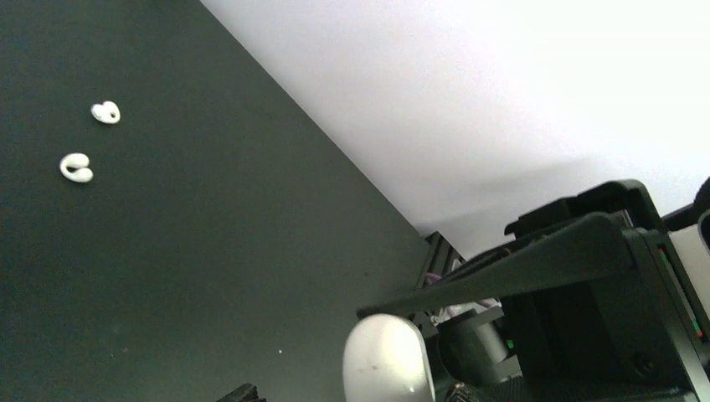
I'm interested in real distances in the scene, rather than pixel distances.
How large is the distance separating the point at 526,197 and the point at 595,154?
0.409 ft

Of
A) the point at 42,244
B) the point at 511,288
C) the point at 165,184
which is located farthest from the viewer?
the point at 165,184

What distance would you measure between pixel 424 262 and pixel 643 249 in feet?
1.773

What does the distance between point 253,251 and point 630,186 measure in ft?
1.208

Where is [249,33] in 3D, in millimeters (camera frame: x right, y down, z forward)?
(-207, -323, 689)

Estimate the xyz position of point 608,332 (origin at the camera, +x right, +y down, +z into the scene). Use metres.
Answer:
(0.084, 0.044, 0.122)

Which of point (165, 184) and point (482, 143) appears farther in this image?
point (482, 143)

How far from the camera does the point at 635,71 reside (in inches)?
20.08

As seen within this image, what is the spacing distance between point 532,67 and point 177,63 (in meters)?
0.524

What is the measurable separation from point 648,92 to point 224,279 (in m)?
0.619

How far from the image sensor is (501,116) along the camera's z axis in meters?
0.598

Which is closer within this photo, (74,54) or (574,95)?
(74,54)

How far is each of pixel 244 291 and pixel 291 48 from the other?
47.5 cm

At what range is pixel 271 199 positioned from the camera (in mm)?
489

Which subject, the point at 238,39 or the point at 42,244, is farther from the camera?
the point at 238,39

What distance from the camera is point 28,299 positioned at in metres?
0.268

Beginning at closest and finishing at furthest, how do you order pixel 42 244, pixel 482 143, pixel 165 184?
1. pixel 42 244
2. pixel 165 184
3. pixel 482 143

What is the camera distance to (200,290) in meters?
0.357

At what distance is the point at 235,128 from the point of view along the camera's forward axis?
518 mm

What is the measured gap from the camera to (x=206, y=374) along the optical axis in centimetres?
31.9

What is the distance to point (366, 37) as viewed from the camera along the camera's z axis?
61.8cm

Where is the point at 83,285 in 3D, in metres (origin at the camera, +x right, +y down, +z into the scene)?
(-0.225, 0.067, 0.295)

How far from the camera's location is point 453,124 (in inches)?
24.84
